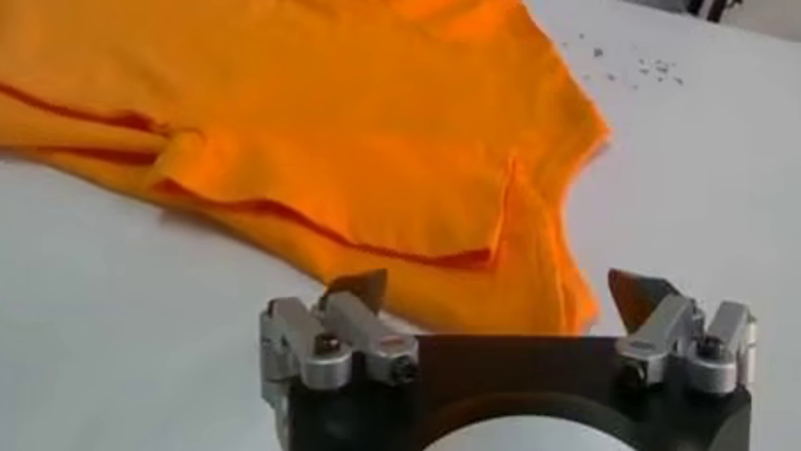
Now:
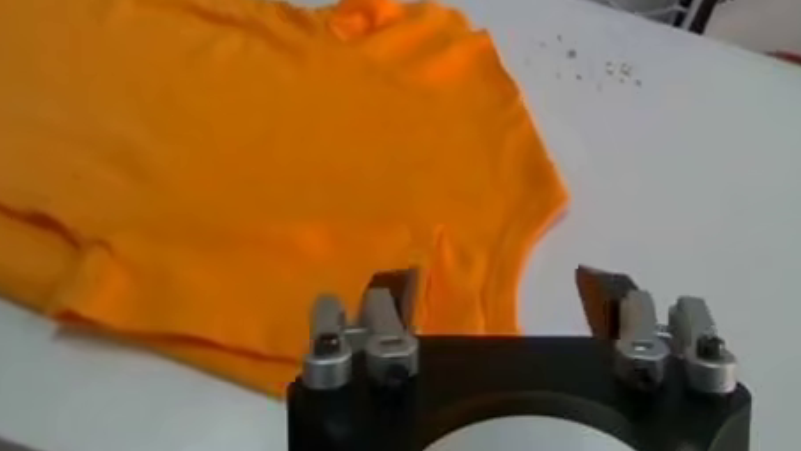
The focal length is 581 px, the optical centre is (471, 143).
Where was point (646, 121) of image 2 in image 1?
[695, 122]
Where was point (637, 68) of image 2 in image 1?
[673, 64]
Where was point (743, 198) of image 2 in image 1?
out of view
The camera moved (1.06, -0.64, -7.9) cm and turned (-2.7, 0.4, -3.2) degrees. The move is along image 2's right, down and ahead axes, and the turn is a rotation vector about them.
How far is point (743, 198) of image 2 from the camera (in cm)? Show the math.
In image 1: out of view, so can't triangulate
Estimated depth ≈ 44.4 cm
